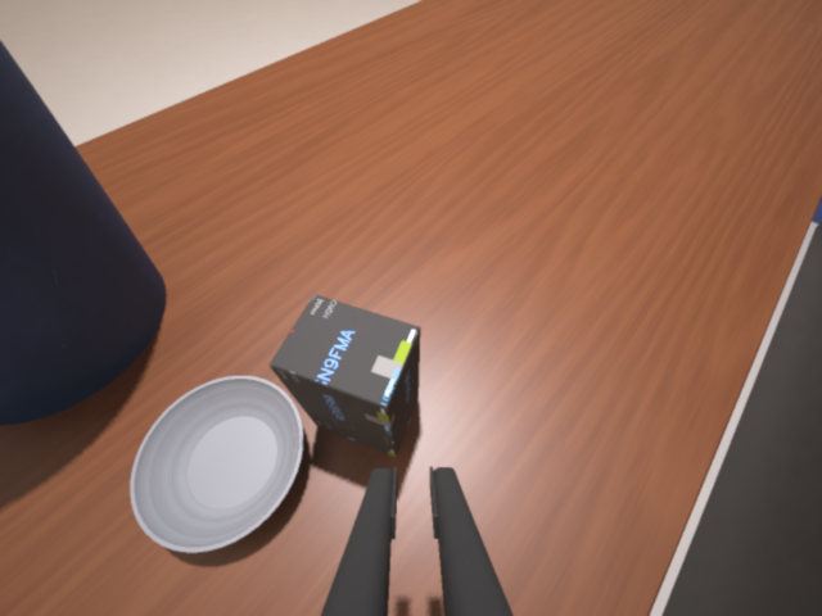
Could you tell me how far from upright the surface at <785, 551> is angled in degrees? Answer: 0
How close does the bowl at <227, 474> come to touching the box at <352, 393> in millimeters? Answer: 5
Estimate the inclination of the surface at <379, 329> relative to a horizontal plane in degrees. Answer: 0
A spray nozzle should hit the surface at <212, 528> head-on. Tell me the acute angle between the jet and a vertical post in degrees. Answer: 42
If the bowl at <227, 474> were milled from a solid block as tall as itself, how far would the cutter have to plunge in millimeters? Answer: 20
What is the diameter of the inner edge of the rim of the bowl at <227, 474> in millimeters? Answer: 98
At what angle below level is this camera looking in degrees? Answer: 56
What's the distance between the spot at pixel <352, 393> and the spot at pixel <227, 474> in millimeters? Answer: 137
